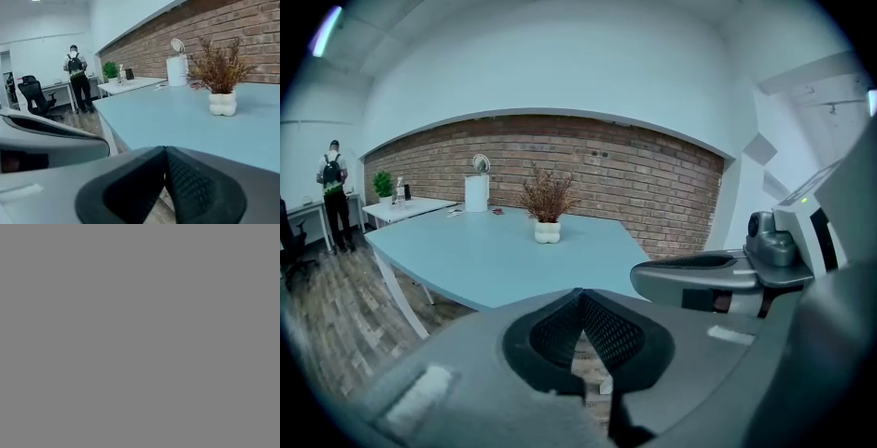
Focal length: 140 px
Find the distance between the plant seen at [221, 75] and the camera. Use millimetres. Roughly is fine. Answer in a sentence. The plant seen at [221, 75] sits about 358 mm away.
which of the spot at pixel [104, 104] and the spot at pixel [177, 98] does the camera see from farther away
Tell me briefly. Farther: the spot at pixel [104, 104]
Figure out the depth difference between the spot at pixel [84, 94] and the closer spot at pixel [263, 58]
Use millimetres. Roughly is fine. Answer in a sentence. That's about 2961 mm.
